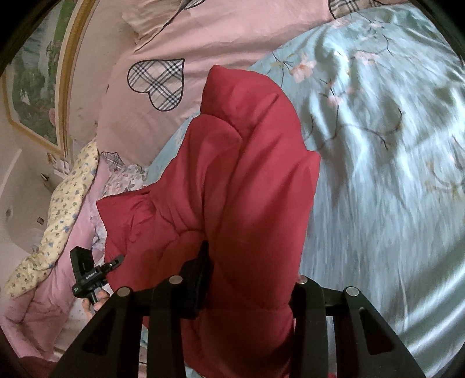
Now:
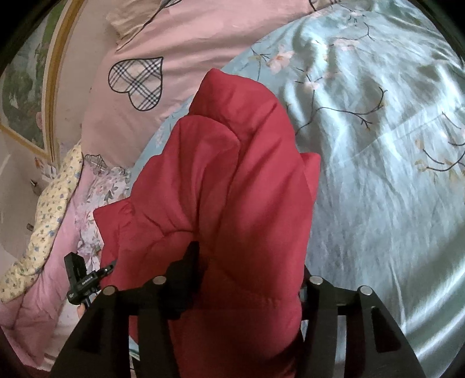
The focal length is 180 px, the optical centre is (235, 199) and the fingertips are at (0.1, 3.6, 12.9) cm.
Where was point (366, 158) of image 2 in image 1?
[383, 176]
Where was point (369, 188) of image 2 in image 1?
[384, 204]
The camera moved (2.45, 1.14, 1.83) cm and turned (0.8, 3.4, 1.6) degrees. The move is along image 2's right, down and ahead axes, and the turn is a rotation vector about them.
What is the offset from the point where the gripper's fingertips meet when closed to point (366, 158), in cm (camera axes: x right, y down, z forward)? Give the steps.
Same point in image 1: (383, 176)
Lens distortion: too large to triangulate
Estimated depth: about 12.3 cm
Right of the camera: about 11.3 cm
Down from the camera: about -3.6 cm
Offset = (right, down, depth) - fingertips = (11.3, -3.6, 12.3) - (0.1, 3.6, 12.9) = (11.2, -7.2, -0.6) cm
Between the fingers? no
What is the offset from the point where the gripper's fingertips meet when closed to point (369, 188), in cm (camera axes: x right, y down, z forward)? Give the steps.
Same point in image 1: (384, 204)
Lens distortion: too large to triangulate
Estimated depth: about 11.5 cm
Right of the camera: about 10.8 cm
Down from the camera: about -0.8 cm
Offset = (right, down, depth) - fingertips = (10.8, -0.8, 11.5) - (0.1, 3.6, 12.9) = (10.7, -4.4, -1.4) cm
Between the fingers? no
